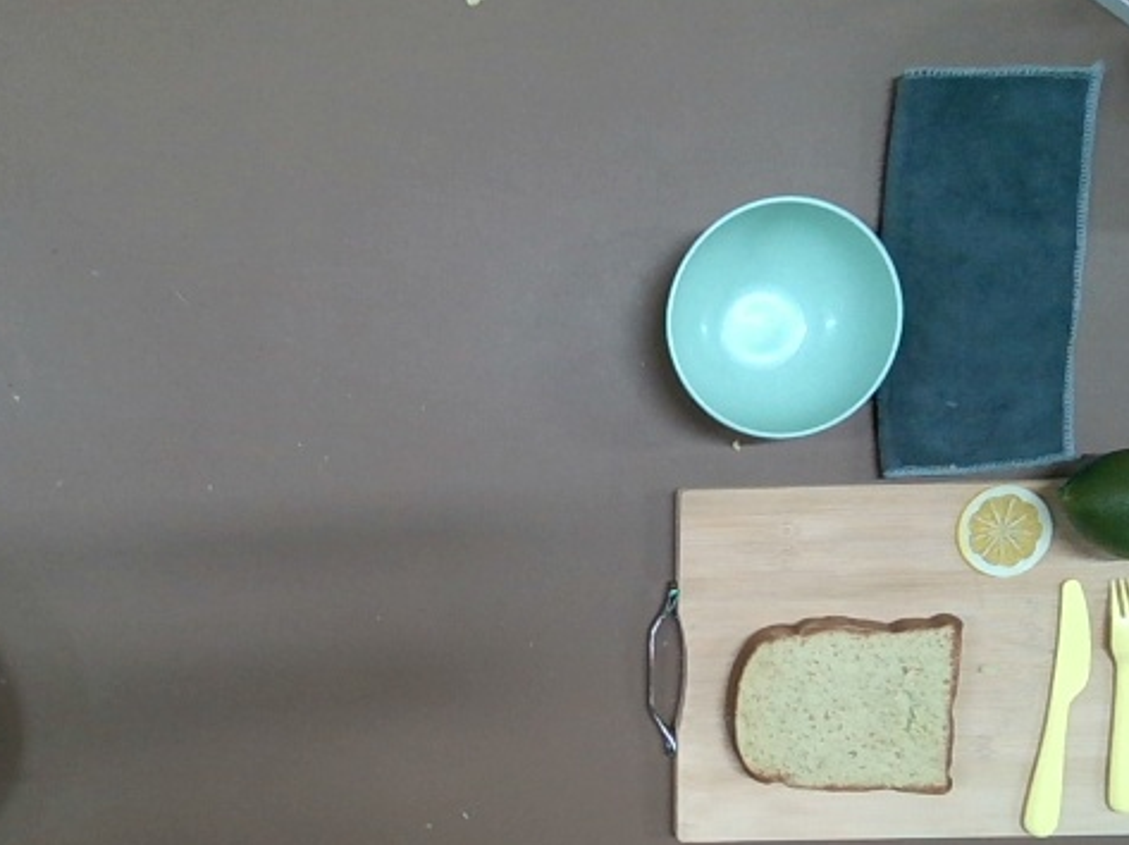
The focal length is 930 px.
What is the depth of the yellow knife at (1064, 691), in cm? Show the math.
Physical size: about 16.9 cm
Opposite edges: (1040, 836), (1082, 587)
Size in pixels = sqrt((1082 - 1040)^2 + (836 - 587)^2) = 253 px
Distance = focal length * physical size / size in pixels = 930 * 16.9 / 253 = 62.1 cm
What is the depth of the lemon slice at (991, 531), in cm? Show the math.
Physical size: about 5.8 cm
Opposite edges: (958, 531), (1051, 531)
Size in pixels = 1051 - 958 = 93 px
Distance = focal length * physical size / size in pixels = 930 * 5.8 / 93 = 58.0 cm
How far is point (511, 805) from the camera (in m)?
0.627
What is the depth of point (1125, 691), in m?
0.593
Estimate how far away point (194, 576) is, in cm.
60.4
